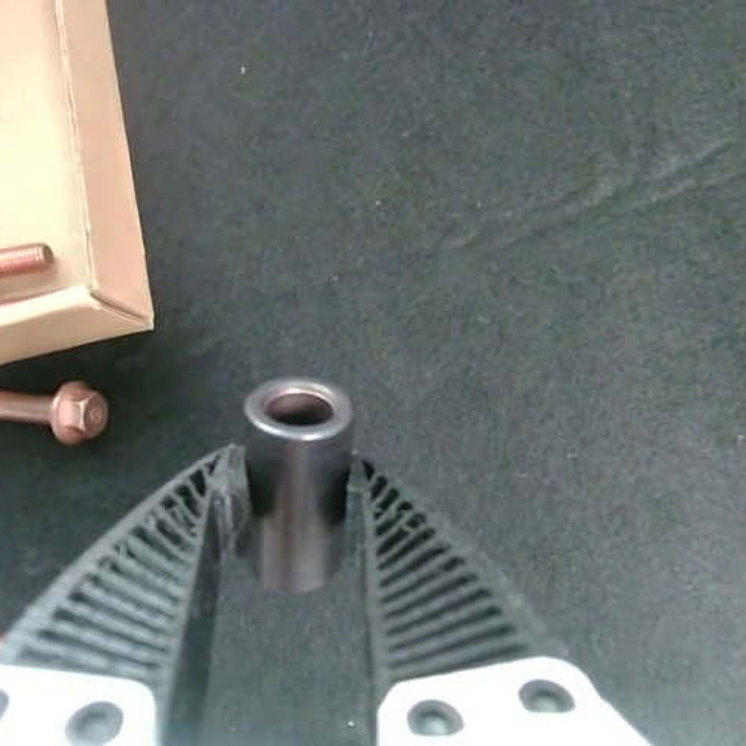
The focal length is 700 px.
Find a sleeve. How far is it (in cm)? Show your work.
Position in the image: (299, 507)
Edges: (289, 589), (300, 378)
Apparent size = sqrt((300 - 289)^2 + (589 - 378)^2) = 211 px
True size ≈ 4.1 cm
Distance from the camera = focal length * true size / apparent size = 700 * 4.1 / 211 = 13.6 cm
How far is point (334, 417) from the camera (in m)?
0.124
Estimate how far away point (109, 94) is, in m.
0.250
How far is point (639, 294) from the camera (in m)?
0.211
